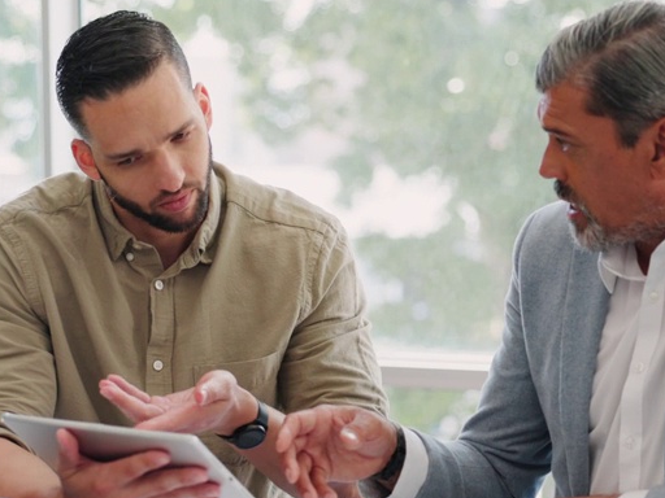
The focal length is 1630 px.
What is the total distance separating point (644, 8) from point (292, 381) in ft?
2.53

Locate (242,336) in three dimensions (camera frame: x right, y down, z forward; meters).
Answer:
(-0.13, 0.13, 2.41)

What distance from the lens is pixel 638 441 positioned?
6.72 ft

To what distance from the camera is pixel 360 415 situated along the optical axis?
204 centimetres

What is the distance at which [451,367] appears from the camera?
3608mm

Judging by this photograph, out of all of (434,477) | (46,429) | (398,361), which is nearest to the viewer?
(46,429)

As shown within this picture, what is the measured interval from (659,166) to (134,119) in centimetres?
75

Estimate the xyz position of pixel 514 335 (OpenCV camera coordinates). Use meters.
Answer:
(0.25, 0.12, 2.25)

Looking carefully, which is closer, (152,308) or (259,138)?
(152,308)

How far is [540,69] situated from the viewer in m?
2.07

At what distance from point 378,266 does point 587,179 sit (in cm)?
173

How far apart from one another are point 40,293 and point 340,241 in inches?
18.2

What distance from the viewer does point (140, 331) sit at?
2435 millimetres

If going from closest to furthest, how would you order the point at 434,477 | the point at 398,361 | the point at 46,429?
the point at 46,429 → the point at 434,477 → the point at 398,361

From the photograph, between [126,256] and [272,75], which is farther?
[272,75]

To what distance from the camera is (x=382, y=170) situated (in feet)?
12.3

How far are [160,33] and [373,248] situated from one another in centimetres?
147

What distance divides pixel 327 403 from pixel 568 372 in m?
0.39

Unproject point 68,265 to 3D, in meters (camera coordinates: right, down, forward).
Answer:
(-0.39, 0.02, 2.43)

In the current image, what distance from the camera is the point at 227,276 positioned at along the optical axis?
7.96ft

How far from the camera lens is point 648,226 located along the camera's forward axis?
2048 mm

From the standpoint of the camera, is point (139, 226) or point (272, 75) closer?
point (139, 226)

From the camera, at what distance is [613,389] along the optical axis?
210 cm
